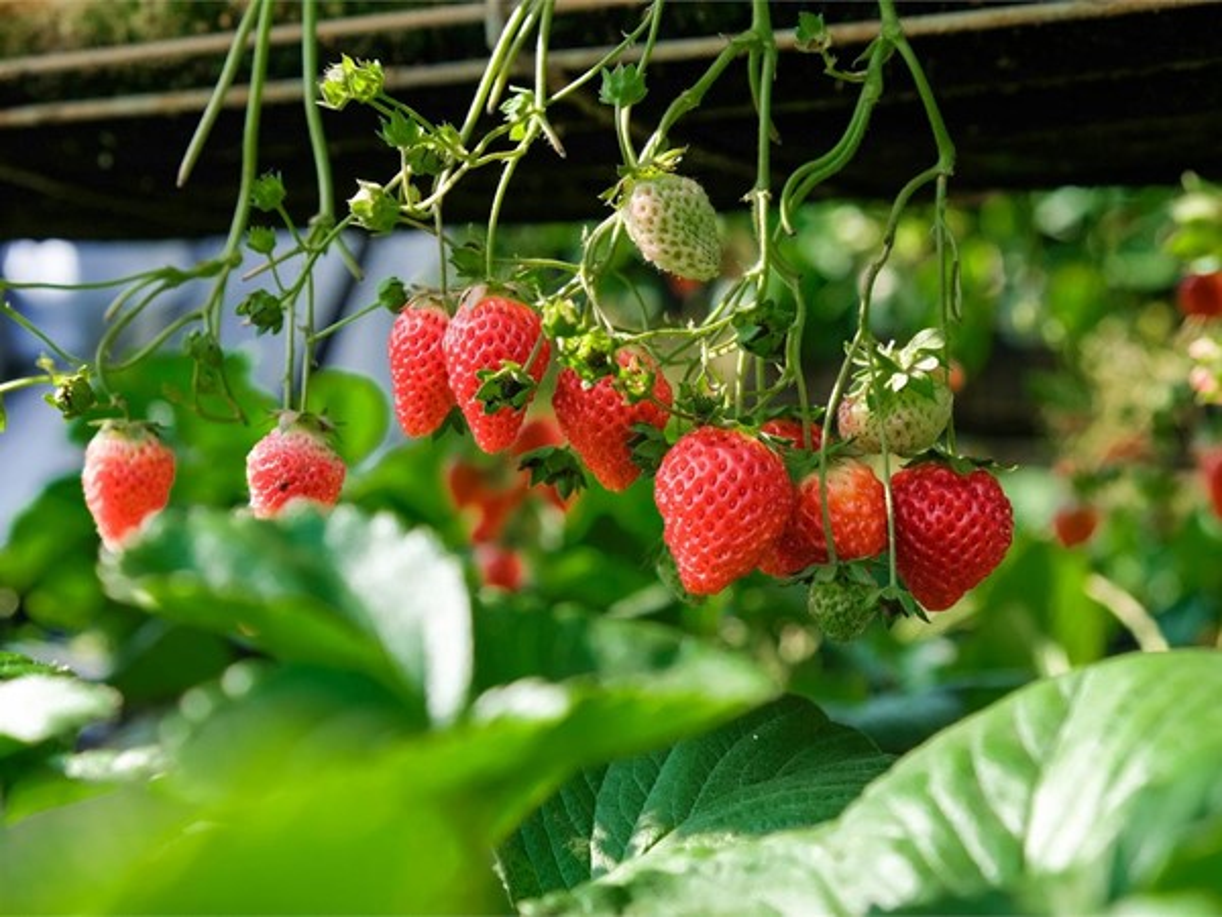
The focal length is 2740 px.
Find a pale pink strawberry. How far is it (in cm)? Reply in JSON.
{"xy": [125, 479], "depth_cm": 72.6}
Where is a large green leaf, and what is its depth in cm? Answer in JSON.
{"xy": [693, 795], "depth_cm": 66.9}
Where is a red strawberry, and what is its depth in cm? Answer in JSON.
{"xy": [719, 506], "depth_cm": 64.3}
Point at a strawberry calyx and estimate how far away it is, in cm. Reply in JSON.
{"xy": [956, 461], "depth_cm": 67.7}
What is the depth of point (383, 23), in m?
0.829
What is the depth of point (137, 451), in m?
0.727
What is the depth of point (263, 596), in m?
0.481
